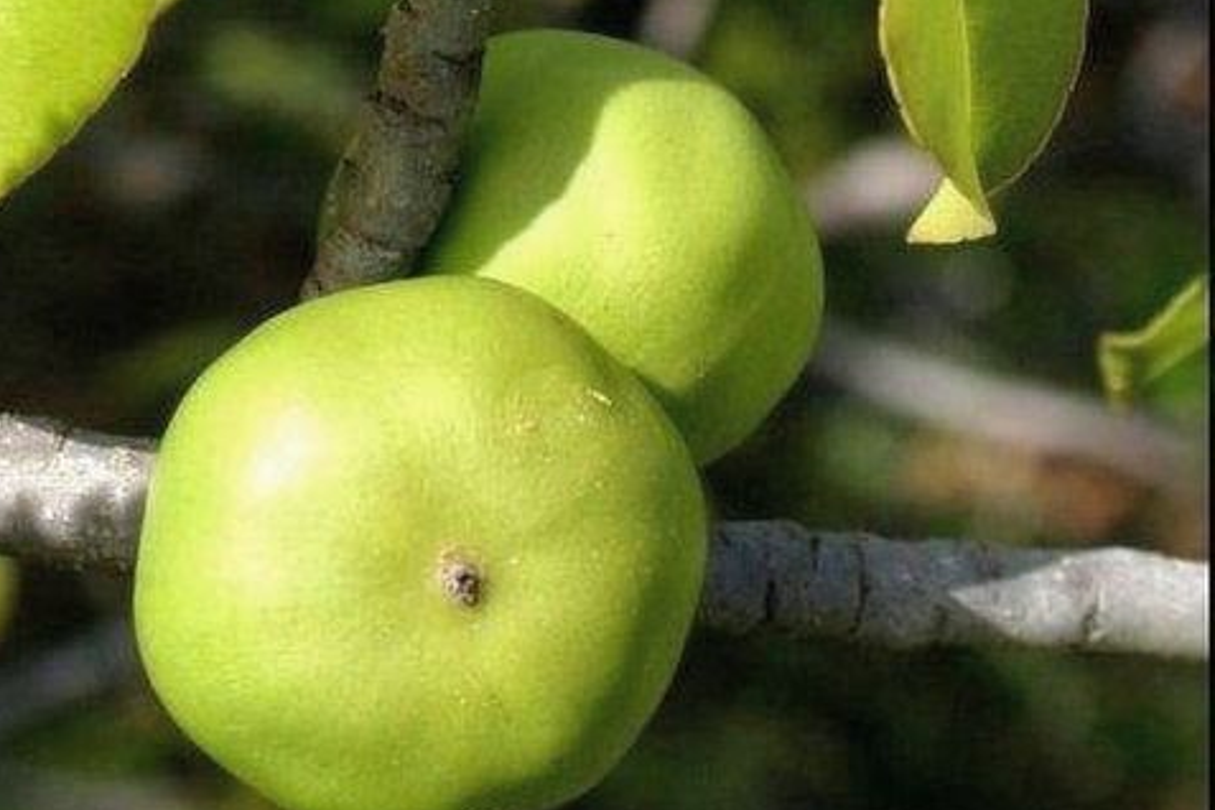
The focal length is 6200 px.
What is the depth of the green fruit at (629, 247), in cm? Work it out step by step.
Edge pixels: (478, 89), (817, 344)
Real span ≈ 2.5 cm
Span in the image = √((817 − 478)² + (344 − 89)²) = 424 px
Distance from the camera = focal length × real span ÷ span in the image = 6200 × 2.5 ÷ 424 = 36.6 cm
